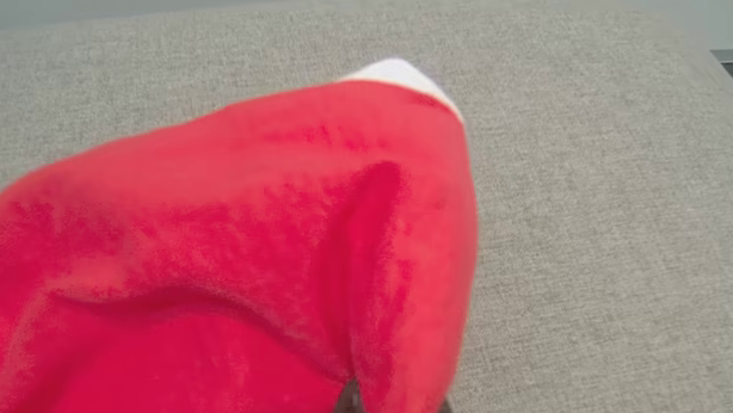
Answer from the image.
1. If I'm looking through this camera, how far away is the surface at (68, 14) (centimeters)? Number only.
55.6
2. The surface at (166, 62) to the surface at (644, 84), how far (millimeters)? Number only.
195
